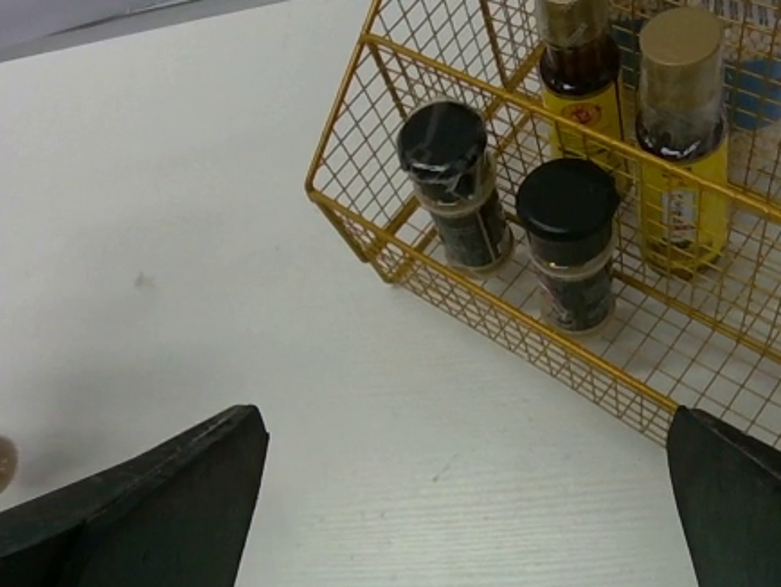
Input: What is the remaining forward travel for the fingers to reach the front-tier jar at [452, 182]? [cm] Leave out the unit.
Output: 16.9
